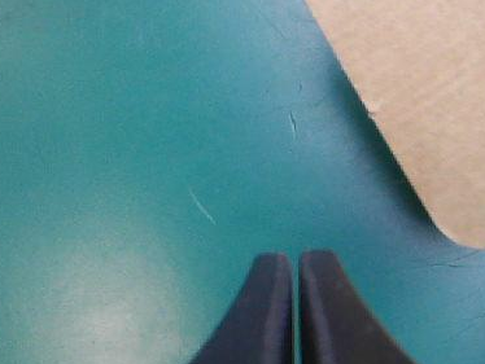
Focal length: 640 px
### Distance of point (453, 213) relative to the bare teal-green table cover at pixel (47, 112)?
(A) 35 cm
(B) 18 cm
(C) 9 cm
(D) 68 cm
B

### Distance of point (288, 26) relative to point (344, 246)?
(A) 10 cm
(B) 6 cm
A

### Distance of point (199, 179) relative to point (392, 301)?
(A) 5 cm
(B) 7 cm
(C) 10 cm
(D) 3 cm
C

